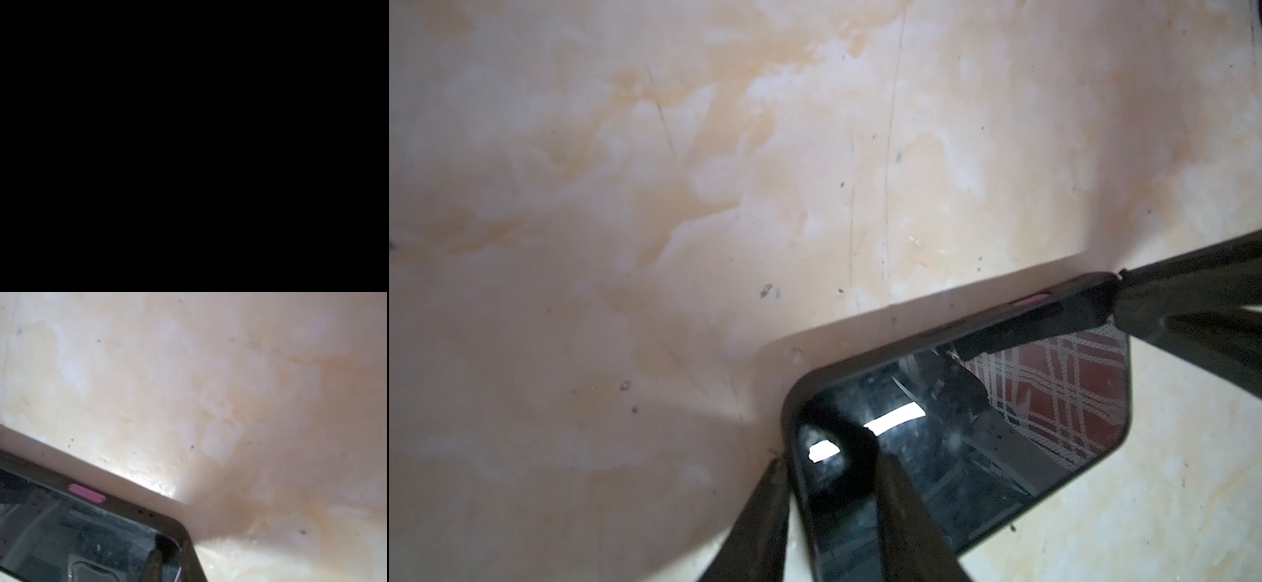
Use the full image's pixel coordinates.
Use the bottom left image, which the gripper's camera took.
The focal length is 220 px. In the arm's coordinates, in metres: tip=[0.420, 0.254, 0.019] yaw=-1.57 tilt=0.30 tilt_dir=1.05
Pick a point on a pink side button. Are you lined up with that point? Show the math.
Pink side button: pixel (86, 492)
Going straight down, the gripper lands at: (172, 556)
Offset right in the picture ≈ -0.042 m
Offset up in the picture ≈ 0.023 m
Picture right, in the arm's axes = (cos(yaw), sin(yaw)) = (cos(-1.57), sin(-1.57)) = (0.001, -1.000)
Picture up, in the arm's axes = (-sin(yaw), cos(yaw)) = (1.000, 0.001)
Move = offset right × picture right + offset up × picture up = -0.042 × (0.001, -1.000) + 0.023 × (1.000, 0.001) = (0.023, 0.042) m
Target = tip + move = (0.420, 0.254) + (0.023, 0.042) = (0.443, 0.296) m
Distance to move = √(0.023² + 0.042²) = 0.048 m
Lined up (within 0.02 m)? 0.048 ≥ 0.02, so no
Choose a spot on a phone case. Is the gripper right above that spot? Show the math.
Phone case: pixel (14, 460)
Going straight down, the gripper lands at: (172, 556)
Offset right in the picture ≈ -0.081 m
Offset up in the picture ≈ 0.034 m
Picture right, in the arm's axes = (cos(yaw), sin(yaw)) = (cos(-1.57), sin(-1.57)) = (0.001, -1.000)
Picture up, in the arm's axes = (-sin(yaw), cos(yaw)) = (1.000, 0.001)
Move = offset right × picture right + offset up × picture up = -0.081 × (0.001, -1.000) + 0.034 × (1.000, 0.001) = (0.034, 0.081) m
Target = tip + move = (0.420, 0.254) + (0.034, 0.081) = (0.454, 0.335) m
Distance to move = √(0.034² + 0.081²) = 0.088 m
Lined up (within 0.02 m)? 0.088 ≥ 0.02, so no
